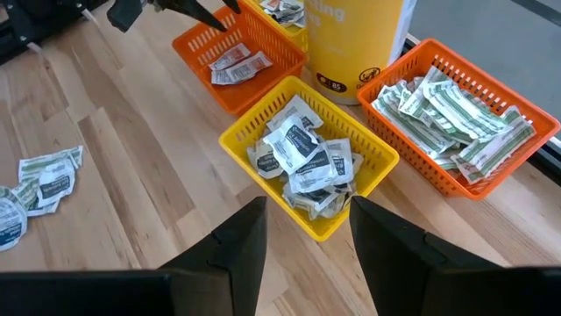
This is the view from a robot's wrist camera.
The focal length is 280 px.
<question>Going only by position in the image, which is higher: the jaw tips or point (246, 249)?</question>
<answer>the jaw tips</answer>
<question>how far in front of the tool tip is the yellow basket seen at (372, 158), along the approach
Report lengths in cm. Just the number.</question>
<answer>18.4</answer>
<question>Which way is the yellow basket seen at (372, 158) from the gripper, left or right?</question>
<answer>right</answer>
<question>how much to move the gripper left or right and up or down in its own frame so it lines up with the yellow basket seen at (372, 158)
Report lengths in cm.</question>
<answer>right 8.2, then down 5.1</answer>
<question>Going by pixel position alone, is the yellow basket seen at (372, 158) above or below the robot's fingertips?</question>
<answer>above</answer>
